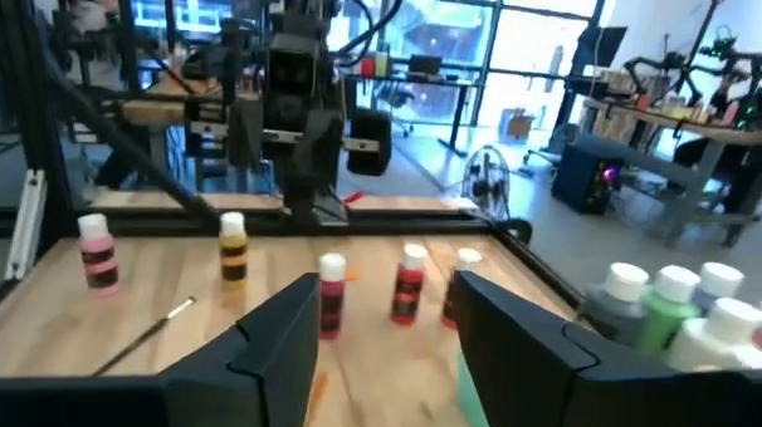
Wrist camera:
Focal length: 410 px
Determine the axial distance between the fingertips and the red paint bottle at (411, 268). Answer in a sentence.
The approach depth from the fingertips to the red paint bottle at (411, 268) is about 332 mm.
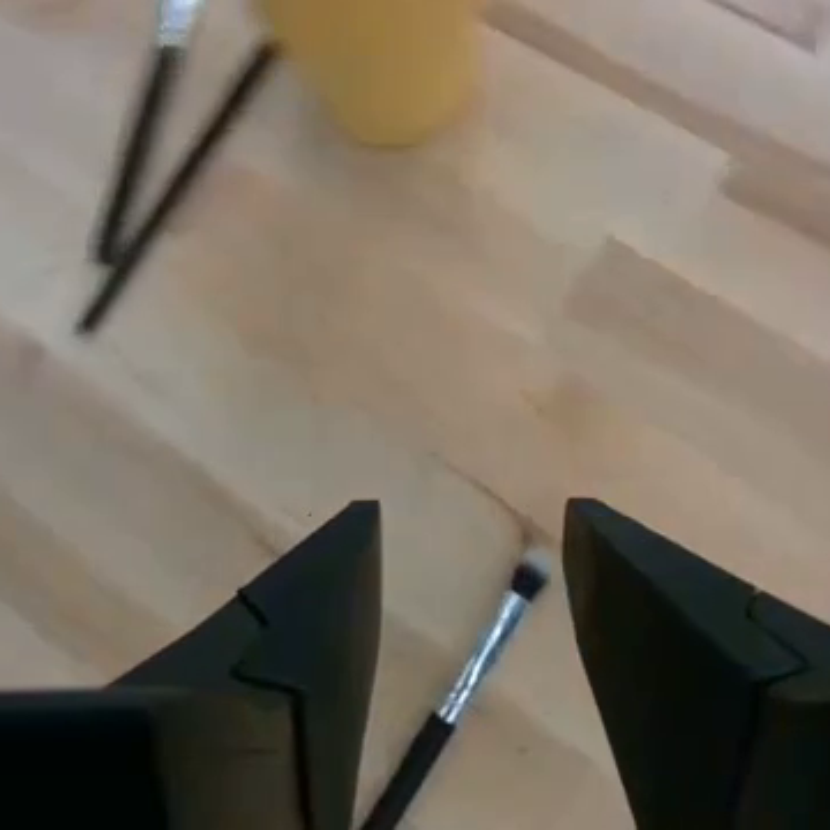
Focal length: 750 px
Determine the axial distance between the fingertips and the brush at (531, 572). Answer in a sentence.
The approach depth from the fingertips to the brush at (531, 572) is about 92 mm.
